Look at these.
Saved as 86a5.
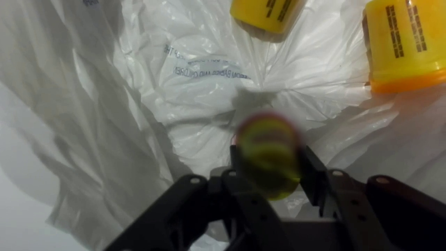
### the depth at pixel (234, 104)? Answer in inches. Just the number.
7.8

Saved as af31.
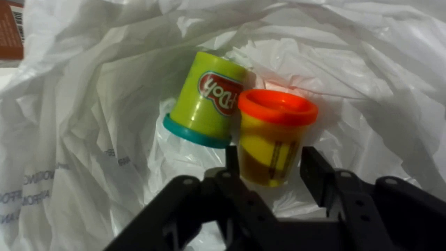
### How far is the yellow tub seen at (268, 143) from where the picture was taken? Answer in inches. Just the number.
6.1

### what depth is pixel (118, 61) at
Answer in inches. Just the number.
6.1

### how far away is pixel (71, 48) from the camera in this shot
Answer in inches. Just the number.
4.5

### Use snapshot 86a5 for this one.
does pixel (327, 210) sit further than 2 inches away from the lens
yes

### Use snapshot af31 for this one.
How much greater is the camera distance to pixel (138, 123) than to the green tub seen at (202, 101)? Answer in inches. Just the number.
2.1

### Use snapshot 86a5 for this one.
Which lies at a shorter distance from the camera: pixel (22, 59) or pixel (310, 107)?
pixel (22, 59)

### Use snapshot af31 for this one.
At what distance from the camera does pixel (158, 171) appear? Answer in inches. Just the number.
8.5

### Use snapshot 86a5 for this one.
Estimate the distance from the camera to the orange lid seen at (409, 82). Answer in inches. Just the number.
5.7

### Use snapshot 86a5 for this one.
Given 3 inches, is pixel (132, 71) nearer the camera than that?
no

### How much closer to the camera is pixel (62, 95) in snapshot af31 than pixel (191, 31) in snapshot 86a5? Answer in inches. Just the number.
1.7

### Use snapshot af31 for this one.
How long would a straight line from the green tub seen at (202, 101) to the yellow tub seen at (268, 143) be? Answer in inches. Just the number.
1.9

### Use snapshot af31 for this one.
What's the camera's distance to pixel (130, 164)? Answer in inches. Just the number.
8.8

